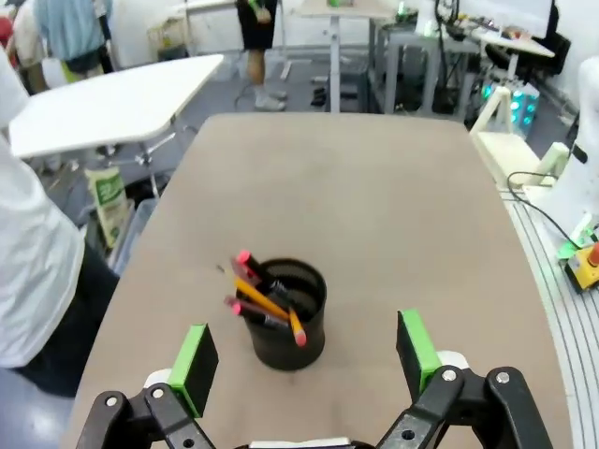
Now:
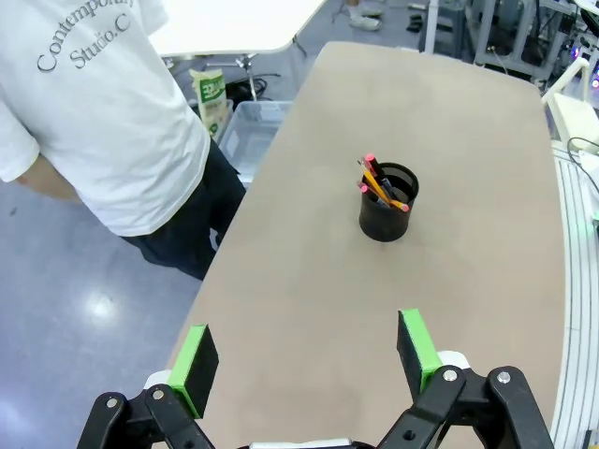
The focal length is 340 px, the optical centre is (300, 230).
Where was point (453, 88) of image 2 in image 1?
[363, 143]
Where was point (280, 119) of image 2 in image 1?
hidden
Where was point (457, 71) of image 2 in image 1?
[365, 124]
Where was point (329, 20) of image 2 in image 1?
[233, 105]
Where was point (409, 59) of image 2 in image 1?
[306, 120]
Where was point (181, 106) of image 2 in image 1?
[38, 207]
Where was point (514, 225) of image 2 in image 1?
[476, 301]
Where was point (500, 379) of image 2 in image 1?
on the gripper
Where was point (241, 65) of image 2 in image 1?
[141, 161]
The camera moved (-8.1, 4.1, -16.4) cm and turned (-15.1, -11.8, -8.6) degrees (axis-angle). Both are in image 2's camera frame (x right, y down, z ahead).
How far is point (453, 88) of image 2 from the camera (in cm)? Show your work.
Same point in image 1: (363, 143)
Lens distortion: too large to triangulate
Depth ≈ 70.4 cm
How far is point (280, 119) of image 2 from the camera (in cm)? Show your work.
Same point in image 1: hidden, so can't triangulate
Depth ≈ 192.7 cm
